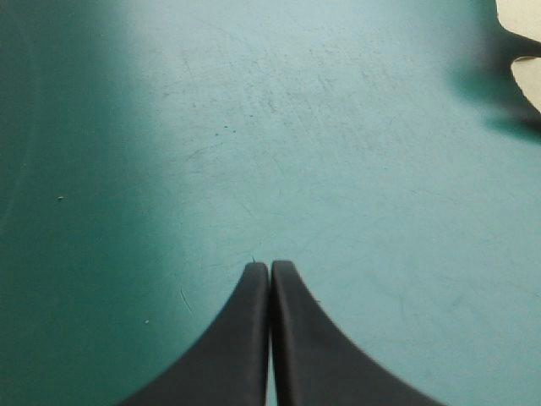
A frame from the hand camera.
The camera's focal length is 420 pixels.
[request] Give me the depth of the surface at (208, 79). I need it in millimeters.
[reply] Roughly 440 millimeters from the viewpoint.
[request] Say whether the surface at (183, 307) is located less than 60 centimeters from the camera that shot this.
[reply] Yes
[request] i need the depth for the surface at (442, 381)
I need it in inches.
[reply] Estimated at 9.9 inches.
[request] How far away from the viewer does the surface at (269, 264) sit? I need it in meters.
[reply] Roughly 0.298 meters from the viewpoint.
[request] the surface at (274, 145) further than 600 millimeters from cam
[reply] No
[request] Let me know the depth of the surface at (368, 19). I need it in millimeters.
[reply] It's 536 millimeters away.
